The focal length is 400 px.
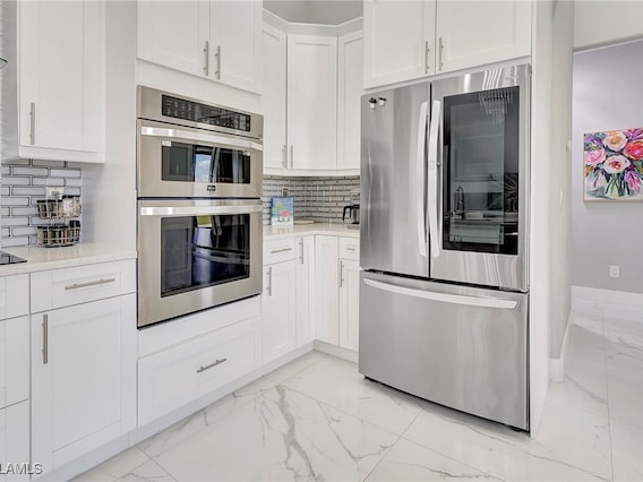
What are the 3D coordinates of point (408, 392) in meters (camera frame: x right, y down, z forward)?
(0.51, 0.89, 2.36)

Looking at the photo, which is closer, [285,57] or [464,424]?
[464,424]

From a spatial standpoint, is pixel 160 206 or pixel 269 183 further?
pixel 269 183

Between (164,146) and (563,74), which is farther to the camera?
(563,74)

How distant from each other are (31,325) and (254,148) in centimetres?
144

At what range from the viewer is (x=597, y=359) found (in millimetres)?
3010

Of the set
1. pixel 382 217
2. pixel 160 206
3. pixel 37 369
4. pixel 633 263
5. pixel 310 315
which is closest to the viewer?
pixel 37 369

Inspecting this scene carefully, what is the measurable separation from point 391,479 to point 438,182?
4.71ft

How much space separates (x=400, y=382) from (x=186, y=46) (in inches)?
86.6

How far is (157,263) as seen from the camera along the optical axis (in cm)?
198

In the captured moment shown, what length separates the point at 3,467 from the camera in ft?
4.85

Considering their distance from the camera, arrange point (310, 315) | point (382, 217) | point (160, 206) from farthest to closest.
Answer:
1. point (310, 315)
2. point (382, 217)
3. point (160, 206)

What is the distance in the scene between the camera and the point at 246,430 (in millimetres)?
2079

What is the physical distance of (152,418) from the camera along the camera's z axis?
1974 millimetres

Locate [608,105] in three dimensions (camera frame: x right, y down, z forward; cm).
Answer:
(327, -154, 455)

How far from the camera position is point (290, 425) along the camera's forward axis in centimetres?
212

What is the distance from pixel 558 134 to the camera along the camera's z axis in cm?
259

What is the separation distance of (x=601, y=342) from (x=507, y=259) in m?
2.16

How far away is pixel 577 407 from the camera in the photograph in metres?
2.31

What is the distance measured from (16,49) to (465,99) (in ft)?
6.85

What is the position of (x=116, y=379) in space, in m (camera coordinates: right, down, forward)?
(-0.92, 0.62, 1.82)

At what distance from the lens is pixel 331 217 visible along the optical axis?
3.68 metres

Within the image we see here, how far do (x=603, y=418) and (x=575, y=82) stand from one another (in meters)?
4.14
